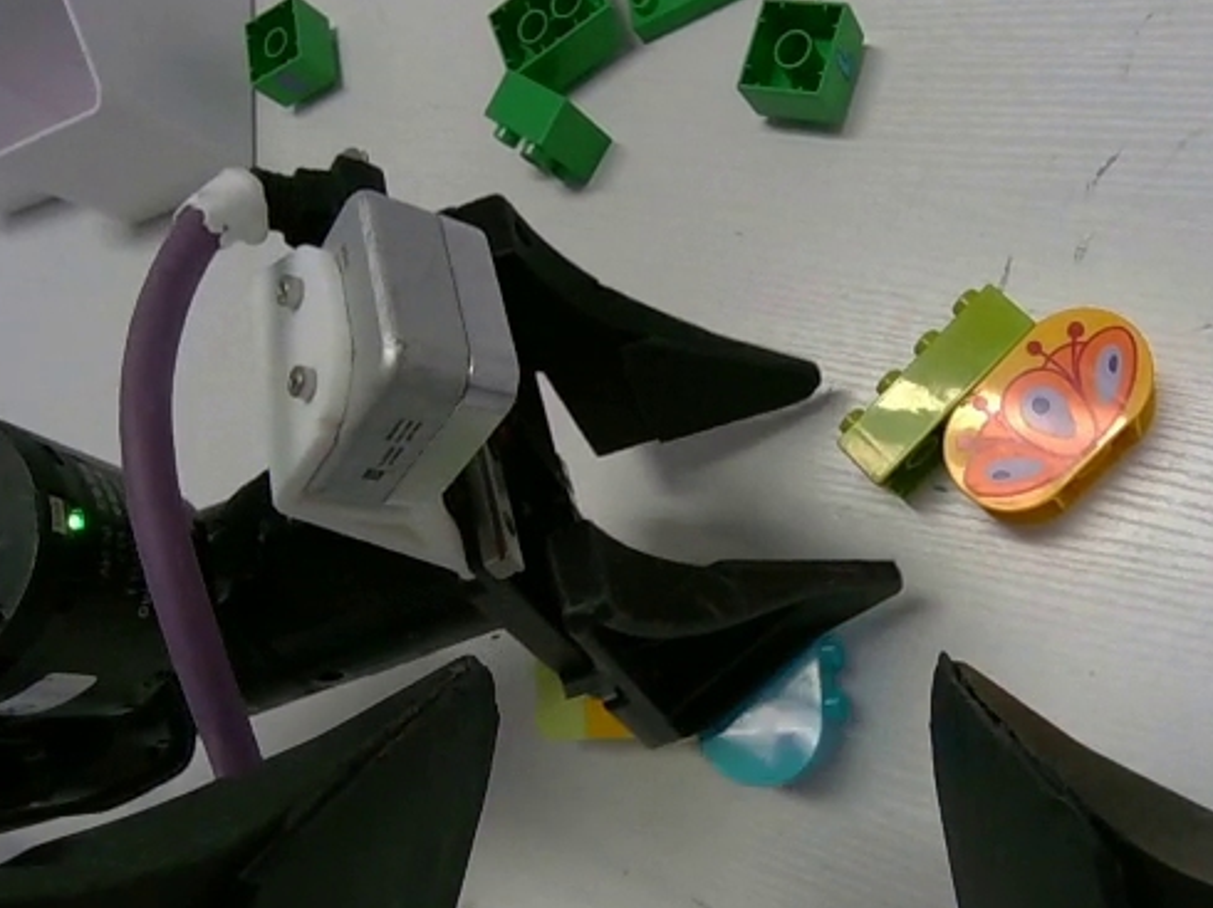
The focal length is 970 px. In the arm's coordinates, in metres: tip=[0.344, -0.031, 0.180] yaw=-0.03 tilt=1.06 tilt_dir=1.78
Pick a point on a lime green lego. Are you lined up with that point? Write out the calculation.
Lime green lego: pixel (892, 436)
Going straight down, the gripper lands at: (946, 690)
Offset right in the image ≈ -0.007 m
Offset up in the image ≈ 0.074 m
Image right, in the arm's axes = (cos(yaw), sin(yaw)) = (cos(-0.03), sin(-0.03)) = (1.000, -0.030)
Image up, in the arm's axes = (-sin(yaw), cos(yaw)) = (0.030, 1.000)
Move = offset right × image right + offset up × image up = -0.007 × (1.000, -0.030) + 0.074 × (0.030, 1.000) = (-0.005, 0.074) m
Target = tip + move = (0.344, -0.031) + (-0.005, 0.074) = (0.339, 0.043) m
Length of the move = √((-0.005)² + 0.074²) = 0.074 m
Lined up (within 0.02 m)? 0.074 ≥ 0.02, so no
